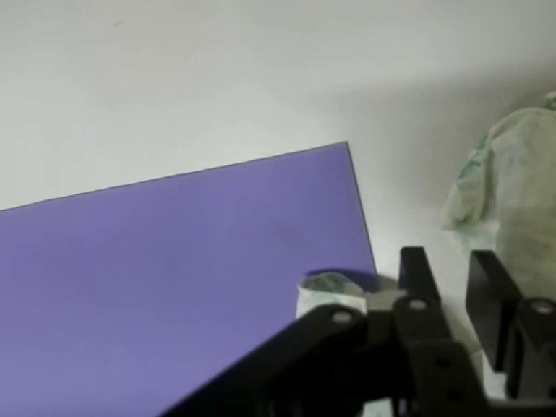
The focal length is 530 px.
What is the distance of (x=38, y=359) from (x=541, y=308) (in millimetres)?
238

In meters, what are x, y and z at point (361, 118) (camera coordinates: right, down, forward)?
(0.034, -0.036, 0.211)

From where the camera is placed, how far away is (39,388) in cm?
27.5

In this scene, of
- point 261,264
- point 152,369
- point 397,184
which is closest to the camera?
point 397,184

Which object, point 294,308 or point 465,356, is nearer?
point 465,356

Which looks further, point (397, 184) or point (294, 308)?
point (294, 308)

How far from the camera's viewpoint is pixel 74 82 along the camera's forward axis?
0.240 meters

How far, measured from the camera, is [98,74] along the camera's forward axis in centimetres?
23.6

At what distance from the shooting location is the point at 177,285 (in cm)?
24.6

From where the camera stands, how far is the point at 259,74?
219mm

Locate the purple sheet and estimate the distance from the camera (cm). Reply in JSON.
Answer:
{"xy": [127, 273], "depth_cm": 25.1}

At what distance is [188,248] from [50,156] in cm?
7.2

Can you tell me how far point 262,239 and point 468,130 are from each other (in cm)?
9.7

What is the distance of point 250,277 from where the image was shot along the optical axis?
236 millimetres

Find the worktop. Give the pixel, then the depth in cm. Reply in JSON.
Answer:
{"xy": [214, 92], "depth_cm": 22.5}

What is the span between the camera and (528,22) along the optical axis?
0.189m

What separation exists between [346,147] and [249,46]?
56mm

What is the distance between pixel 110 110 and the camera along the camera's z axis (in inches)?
9.38

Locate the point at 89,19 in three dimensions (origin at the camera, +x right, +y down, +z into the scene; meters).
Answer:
(-0.076, -0.077, 0.233)
